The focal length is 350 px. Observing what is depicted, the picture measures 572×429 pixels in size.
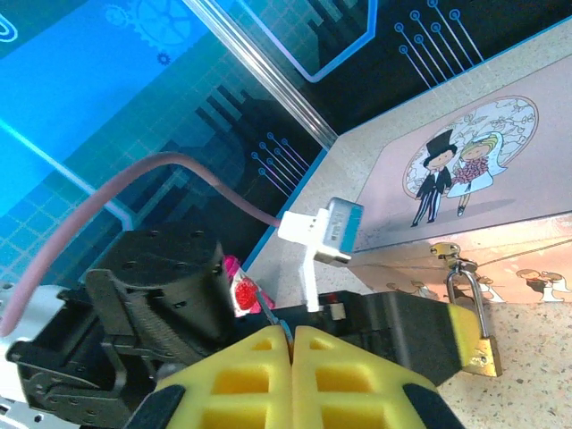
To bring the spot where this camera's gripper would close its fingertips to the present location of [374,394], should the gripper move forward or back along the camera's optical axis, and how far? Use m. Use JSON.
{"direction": "back", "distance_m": 0.032}

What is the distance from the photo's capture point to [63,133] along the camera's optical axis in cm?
66.2

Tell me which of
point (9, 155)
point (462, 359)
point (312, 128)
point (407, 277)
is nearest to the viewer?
point (462, 359)

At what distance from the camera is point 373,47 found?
714mm

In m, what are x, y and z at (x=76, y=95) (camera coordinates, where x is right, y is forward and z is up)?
(-0.414, 0.681, 0.242)

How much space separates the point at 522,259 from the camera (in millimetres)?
219

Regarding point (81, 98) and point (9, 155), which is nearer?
point (9, 155)

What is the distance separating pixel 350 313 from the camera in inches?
8.02

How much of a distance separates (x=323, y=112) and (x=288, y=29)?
0.23 meters

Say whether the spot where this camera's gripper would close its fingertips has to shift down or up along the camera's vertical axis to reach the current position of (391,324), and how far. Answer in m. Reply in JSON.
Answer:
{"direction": "down", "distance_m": 0.026}

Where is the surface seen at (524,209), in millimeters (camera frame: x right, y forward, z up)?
(141, 206, 5)

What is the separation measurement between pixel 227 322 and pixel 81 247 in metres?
0.58

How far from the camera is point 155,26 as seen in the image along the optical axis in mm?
778

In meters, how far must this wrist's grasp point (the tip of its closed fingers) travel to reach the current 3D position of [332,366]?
0.02

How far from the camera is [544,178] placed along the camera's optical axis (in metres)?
0.21

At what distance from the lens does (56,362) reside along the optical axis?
0.20m

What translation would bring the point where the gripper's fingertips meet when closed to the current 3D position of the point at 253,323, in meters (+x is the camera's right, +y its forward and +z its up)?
(-0.022, 0.119, -0.029)

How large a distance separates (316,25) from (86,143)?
0.53 metres

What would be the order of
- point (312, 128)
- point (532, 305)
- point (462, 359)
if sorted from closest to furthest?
point (462, 359)
point (532, 305)
point (312, 128)

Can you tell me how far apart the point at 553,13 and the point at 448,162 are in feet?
1.42

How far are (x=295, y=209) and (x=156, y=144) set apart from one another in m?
0.33

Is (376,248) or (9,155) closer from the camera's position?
(376,248)

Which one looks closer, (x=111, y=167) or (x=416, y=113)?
(x=416, y=113)

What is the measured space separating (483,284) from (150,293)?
22.9 cm

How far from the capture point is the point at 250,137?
34.05 inches

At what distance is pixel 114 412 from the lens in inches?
8.05

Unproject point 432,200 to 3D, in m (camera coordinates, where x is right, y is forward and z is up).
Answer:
(0.115, 0.278, 0.014)
